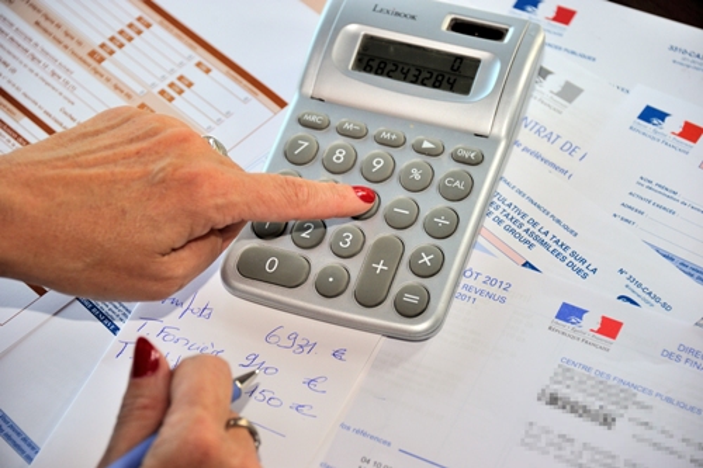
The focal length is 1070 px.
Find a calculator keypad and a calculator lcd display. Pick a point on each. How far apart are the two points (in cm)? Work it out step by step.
Calculator keypad: at (394, 207), depth: about 47.9 cm
Calculator lcd display: at (416, 65), depth: about 51.5 cm
Difference across the image: about 7.0 cm
Depth difference = 51.5 - 47.9 = 3.6 cm
Distance = sqrt(difference across the image^2 + depth difference^2) = sqrt(7.0^2 + 3.6^2) = 7.9 cm
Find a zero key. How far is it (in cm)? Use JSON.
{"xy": [273, 266], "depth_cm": 47.4}
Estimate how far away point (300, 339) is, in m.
0.469
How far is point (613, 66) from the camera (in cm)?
54.2
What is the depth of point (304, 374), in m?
0.460
